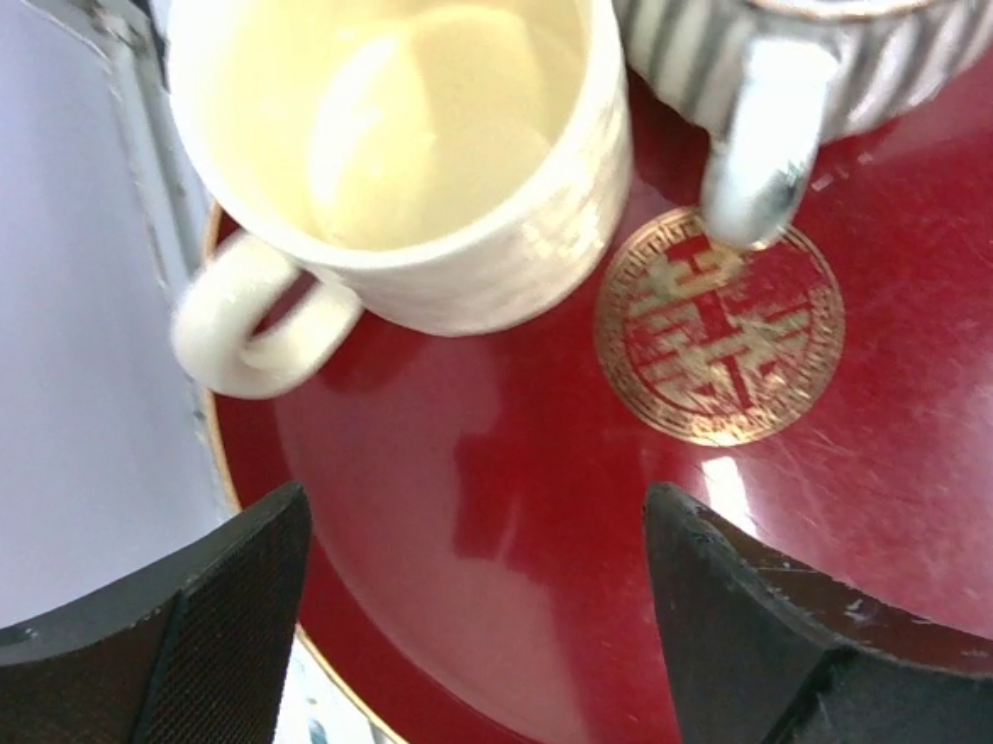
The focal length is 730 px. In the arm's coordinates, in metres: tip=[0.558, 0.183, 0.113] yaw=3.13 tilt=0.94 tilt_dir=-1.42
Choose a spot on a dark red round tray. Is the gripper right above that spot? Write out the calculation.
Dark red round tray: pixel (895, 382)
Spot straight below the gripper: (533, 482)
Gap right in the picture ≈ 0.103 m
Gap up in the picture ≈ 0.029 m
Picture right, in the arm's axes = (cos(yaw), sin(yaw)) = (cos(3.13), sin(3.13)) = (-1.000, 0.012)
Picture up, in the arm's axes = (-sin(yaw), cos(yaw)) = (-0.012, -1.000)
Move = gap right × picture right + gap up × picture up = 0.103 × (-1.000, 0.012) + 0.029 × (-0.012, -1.000) = (-0.103, -0.028) m
New position = tip + move = (0.558, 0.183) + (-0.103, -0.028) = (0.455, 0.155) m
Length of the move = √((-0.103)² + (-0.028)²) = 0.107 m
Lined up (within 0.02 m)? 0.107 ≥ 0.02, so no
